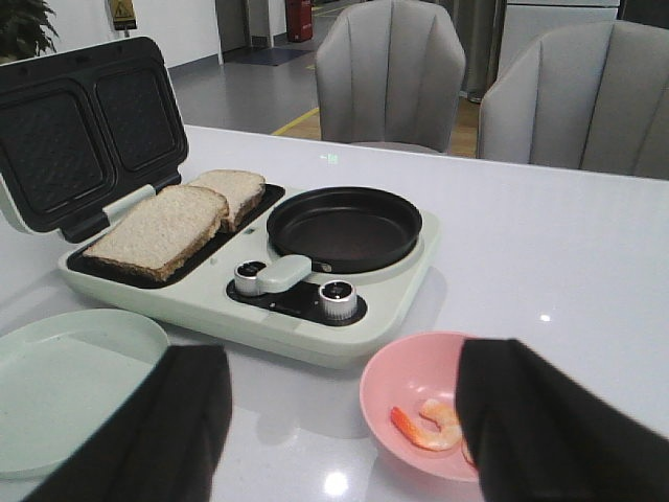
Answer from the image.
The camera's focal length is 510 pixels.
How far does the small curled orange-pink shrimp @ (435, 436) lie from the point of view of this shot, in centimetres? 37.9 centimetres
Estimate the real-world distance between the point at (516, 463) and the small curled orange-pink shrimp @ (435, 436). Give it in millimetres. 329 millimetres
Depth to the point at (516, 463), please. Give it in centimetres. 7.3 centimetres
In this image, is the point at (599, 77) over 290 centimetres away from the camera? no
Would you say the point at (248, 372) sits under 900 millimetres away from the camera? yes
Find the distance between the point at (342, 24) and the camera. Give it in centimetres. 170.4 centimetres
